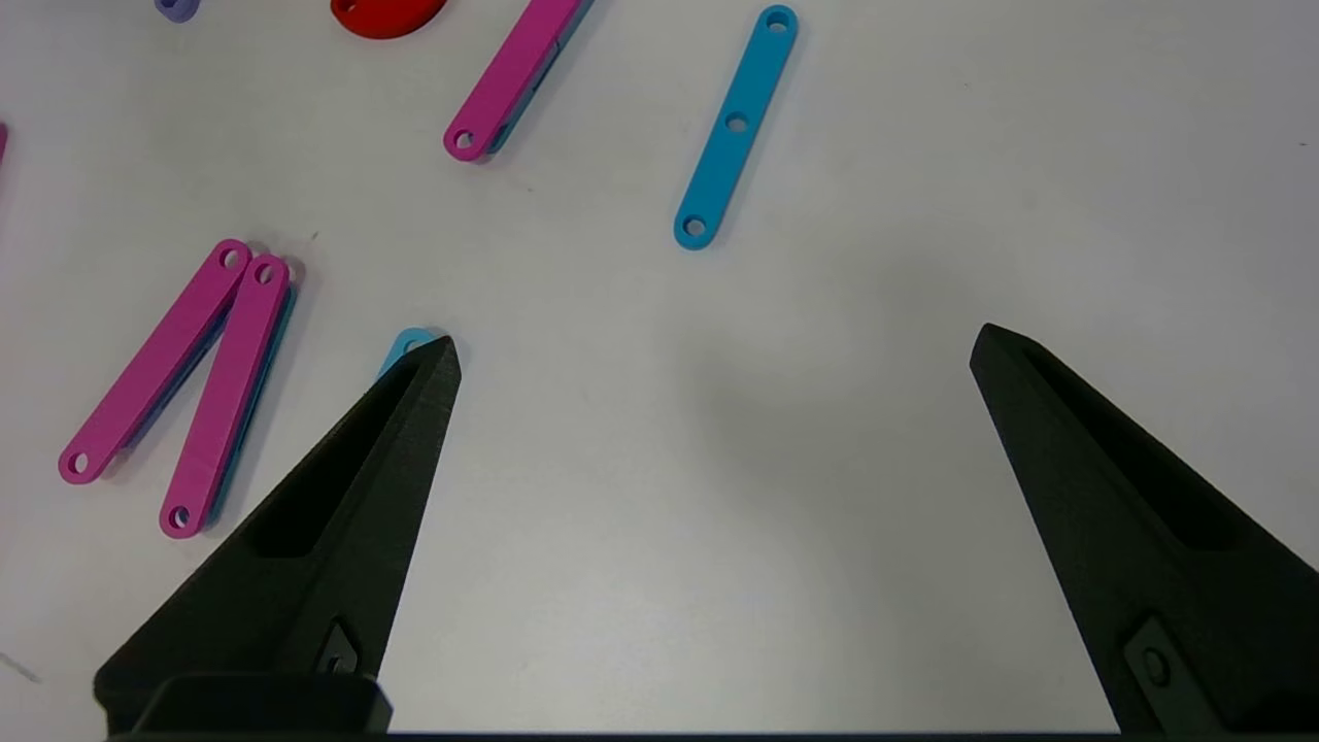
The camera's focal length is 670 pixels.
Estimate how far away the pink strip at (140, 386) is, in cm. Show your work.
Actual size ~ 13.0 cm
Endpoints: (69, 482), (246, 244)
Size in the image = sqrt((246 - 69)**2 + (482 - 244)**2) = 297 px
Depth = focal length * actual size / size in the image = 670 * 13.0 / 297 = 29.3 cm
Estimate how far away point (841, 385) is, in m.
0.28
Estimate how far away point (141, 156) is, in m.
0.33
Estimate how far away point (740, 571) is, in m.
0.27
